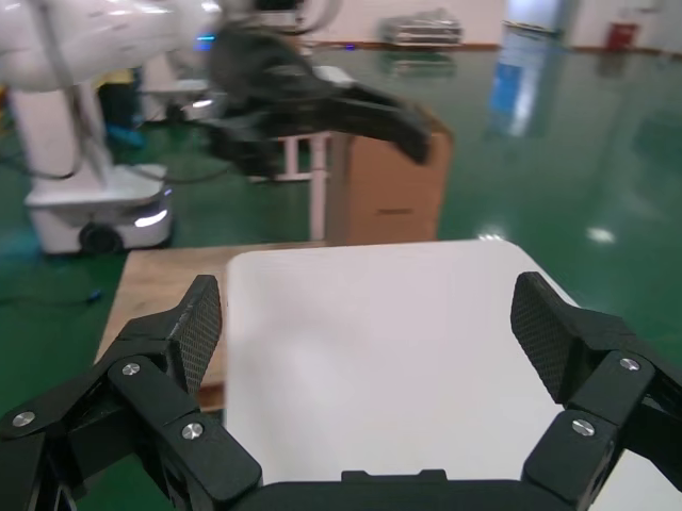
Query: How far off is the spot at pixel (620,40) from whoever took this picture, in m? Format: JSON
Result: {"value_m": 6.105}
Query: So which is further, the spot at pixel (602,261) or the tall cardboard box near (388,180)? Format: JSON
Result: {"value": "spot at pixel (602,261)"}
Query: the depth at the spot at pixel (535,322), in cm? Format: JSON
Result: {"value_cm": 13.1}
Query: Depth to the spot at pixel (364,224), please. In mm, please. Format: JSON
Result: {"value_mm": 1319}
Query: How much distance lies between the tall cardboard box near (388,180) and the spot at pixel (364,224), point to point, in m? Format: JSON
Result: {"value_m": 0.143}
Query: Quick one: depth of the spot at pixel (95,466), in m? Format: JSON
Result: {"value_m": 0.095}
